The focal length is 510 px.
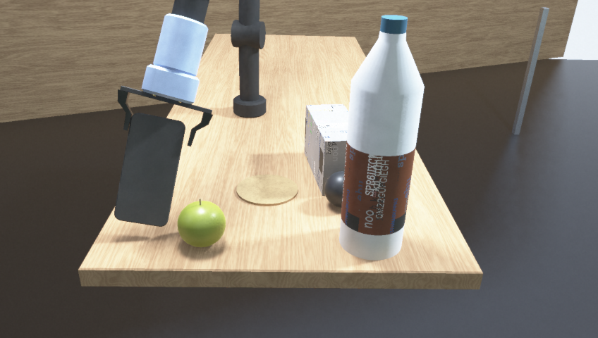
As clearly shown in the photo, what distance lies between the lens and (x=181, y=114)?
45.57 inches

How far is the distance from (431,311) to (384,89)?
1482 millimetres

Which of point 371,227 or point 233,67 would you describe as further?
point 233,67

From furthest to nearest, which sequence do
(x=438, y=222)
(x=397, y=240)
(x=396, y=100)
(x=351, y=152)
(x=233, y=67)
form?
(x=233, y=67) > (x=438, y=222) > (x=397, y=240) > (x=351, y=152) > (x=396, y=100)

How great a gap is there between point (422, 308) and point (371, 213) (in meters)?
1.364

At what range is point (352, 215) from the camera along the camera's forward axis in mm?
675

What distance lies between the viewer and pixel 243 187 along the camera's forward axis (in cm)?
85.2

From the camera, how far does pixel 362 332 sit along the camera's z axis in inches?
70.01

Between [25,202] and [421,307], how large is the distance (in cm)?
190.2

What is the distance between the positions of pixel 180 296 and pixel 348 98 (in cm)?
106.8

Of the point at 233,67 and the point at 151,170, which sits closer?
the point at 151,170

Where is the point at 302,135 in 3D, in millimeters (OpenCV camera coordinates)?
(8, -70, 1068)

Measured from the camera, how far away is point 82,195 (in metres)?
2.560

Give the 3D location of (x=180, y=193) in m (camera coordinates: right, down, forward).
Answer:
(-0.193, 0.040, 0.838)

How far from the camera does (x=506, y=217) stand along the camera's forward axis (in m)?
2.481

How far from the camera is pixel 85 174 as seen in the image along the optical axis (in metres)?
2.761

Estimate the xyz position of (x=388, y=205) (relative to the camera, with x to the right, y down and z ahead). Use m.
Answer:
(0.114, 0.046, 0.653)

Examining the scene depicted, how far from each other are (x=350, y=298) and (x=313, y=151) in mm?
1168

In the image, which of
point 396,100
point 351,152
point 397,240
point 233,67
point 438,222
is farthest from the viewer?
point 233,67

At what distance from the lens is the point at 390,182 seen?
63.8cm

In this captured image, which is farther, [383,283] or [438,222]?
[438,222]

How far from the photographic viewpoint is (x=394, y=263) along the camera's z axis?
686mm

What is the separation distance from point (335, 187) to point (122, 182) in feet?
1.007
